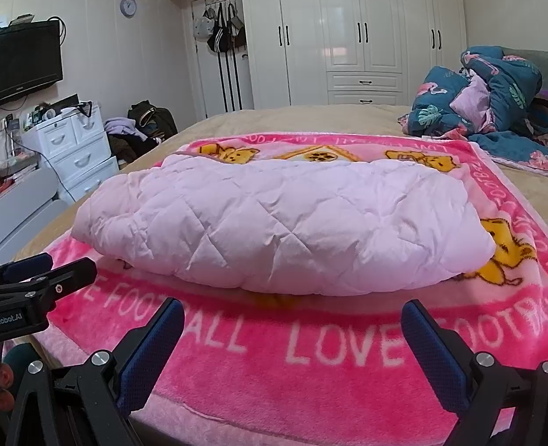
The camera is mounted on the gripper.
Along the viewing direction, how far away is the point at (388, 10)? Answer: 190.9 centimeters.
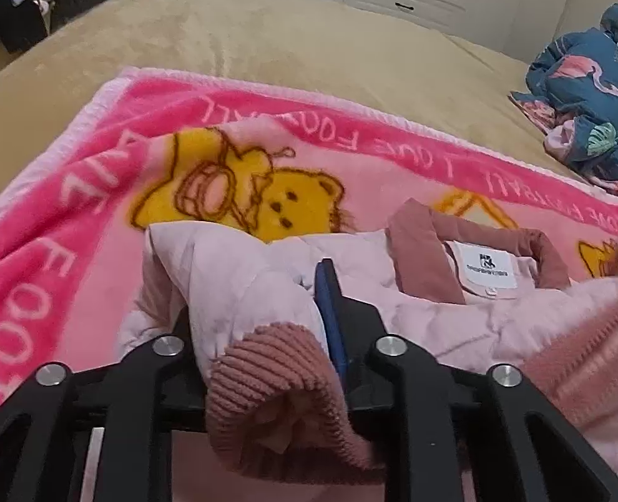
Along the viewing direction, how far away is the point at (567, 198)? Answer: 58.1 centimeters.
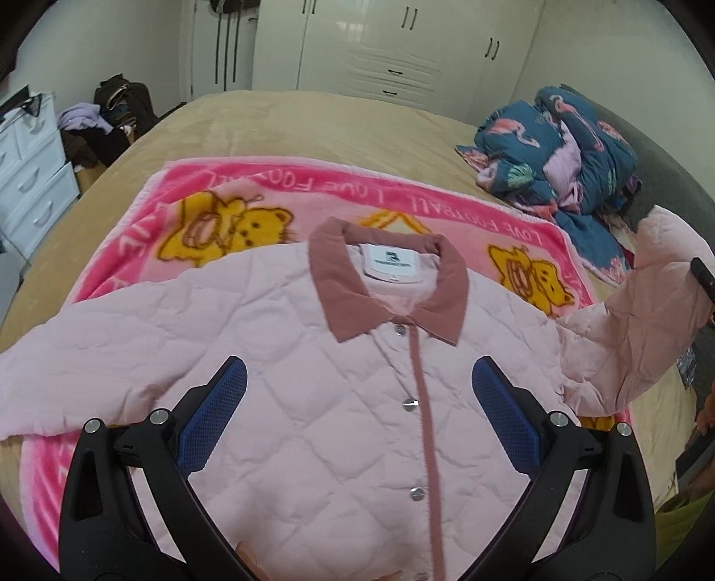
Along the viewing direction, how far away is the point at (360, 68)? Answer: 178.9 centimeters.
